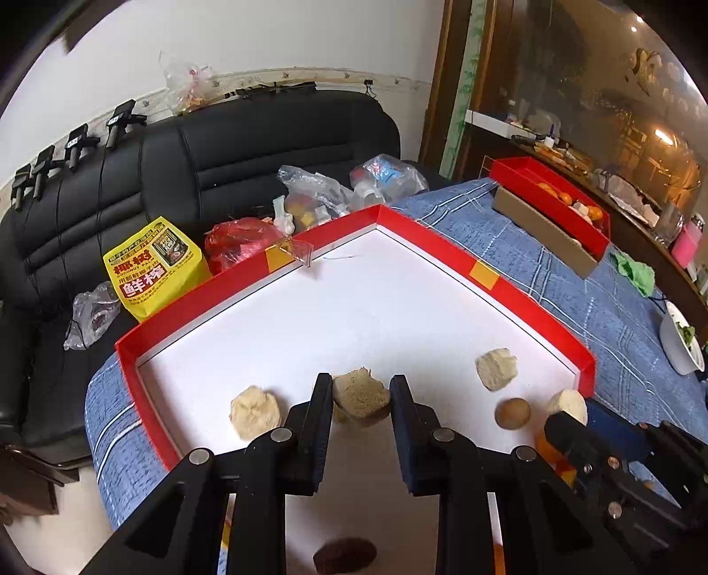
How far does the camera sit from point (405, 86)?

It's about 1053 mm away.

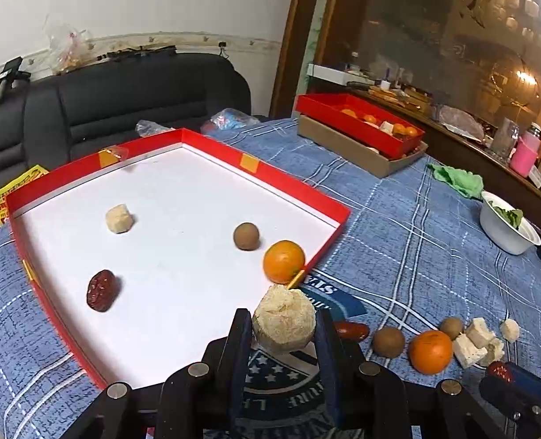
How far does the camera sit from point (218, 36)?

It's about 1214 mm away.

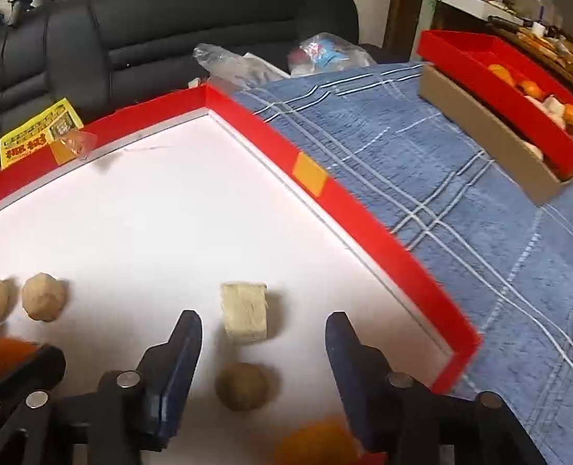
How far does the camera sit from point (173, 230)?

It's about 175 mm away.

